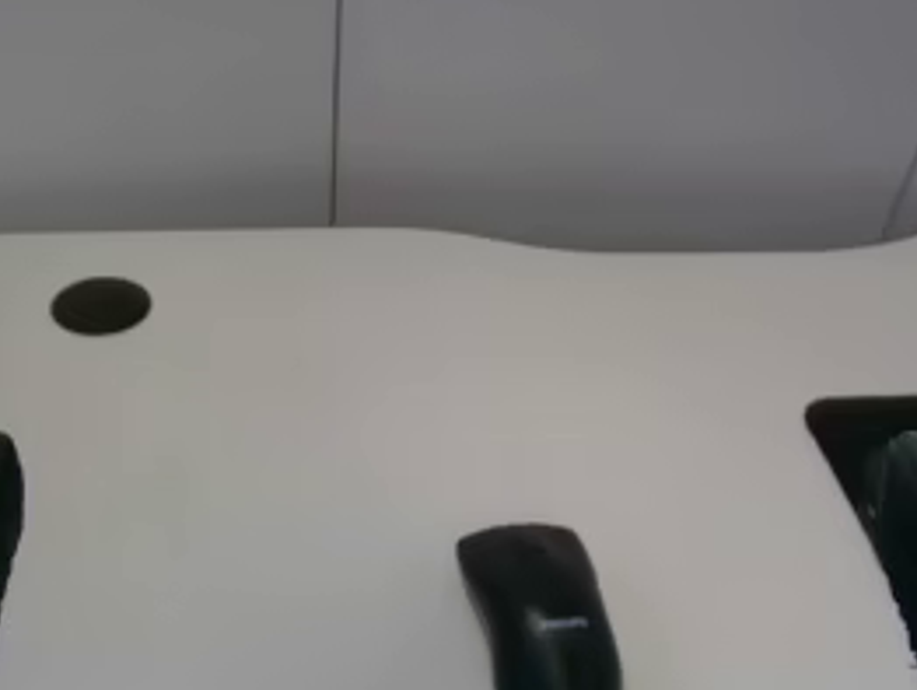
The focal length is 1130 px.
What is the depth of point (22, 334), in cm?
65.2
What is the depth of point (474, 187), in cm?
77.3
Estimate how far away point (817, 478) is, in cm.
59.6
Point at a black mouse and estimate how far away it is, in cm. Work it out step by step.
Position in the image: (530, 572)
Edge pixels: (492, 648), (602, 615)
Span in the image = √((602 - 492)² + (648 - 615)²) = 115 px
Actual span ≈ 4.9 cm
Depth = focal length · actual span / span in the image = 1130 · 4.9 / 115 = 48.1 cm
